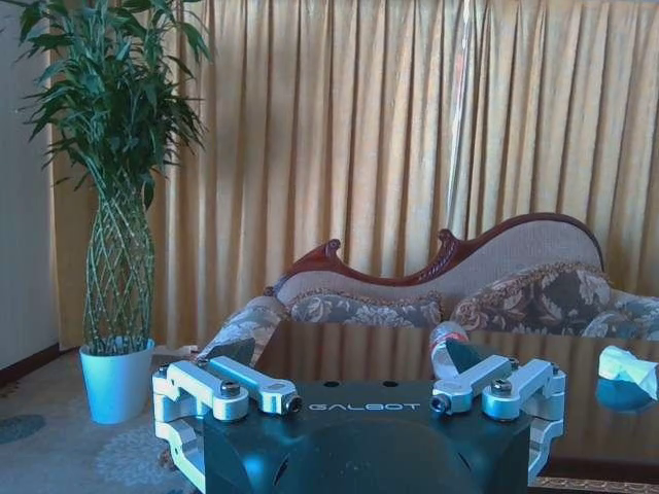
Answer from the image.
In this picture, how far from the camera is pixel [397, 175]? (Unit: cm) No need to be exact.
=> 253 cm.
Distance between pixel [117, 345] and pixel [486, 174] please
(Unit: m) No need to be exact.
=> 2.32 m.
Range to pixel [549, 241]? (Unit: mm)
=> 1974 mm.
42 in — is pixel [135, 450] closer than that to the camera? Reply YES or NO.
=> NO.
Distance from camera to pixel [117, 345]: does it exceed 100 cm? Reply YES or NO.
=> YES.
